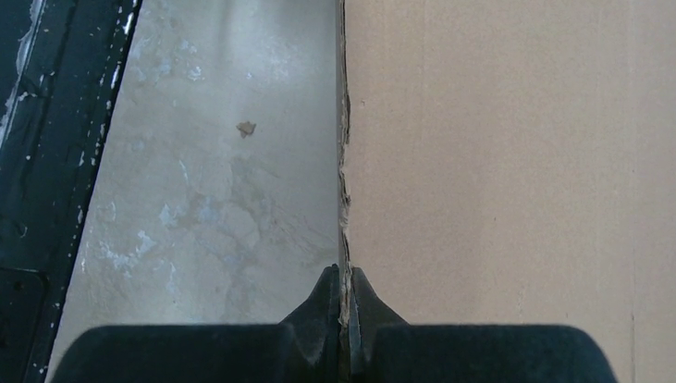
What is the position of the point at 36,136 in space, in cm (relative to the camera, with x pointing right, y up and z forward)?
(-22.9, 4.2, 30.7)

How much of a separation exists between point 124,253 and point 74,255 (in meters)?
0.04

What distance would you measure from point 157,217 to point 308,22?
0.22 metres

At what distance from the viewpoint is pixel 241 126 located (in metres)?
0.35

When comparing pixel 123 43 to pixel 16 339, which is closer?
pixel 16 339

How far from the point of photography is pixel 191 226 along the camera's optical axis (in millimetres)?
335

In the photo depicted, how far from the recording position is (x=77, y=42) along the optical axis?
1.042 feet

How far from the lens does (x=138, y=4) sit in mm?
333

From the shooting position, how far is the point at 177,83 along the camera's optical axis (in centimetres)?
33.9

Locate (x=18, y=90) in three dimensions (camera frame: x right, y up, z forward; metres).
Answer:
(-0.239, 0.076, 0.304)

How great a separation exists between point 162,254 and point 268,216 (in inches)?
3.56

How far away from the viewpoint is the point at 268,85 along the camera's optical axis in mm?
359

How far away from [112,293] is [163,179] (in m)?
0.10

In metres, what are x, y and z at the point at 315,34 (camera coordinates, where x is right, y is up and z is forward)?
(-0.021, 0.146, 0.374)

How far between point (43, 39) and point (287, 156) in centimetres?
20.8

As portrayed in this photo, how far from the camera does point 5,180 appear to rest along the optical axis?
0.978ft

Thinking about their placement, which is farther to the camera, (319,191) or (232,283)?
(319,191)

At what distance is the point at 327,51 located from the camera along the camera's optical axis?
377 millimetres

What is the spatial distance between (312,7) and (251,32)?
64 mm

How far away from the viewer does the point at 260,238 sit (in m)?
0.35
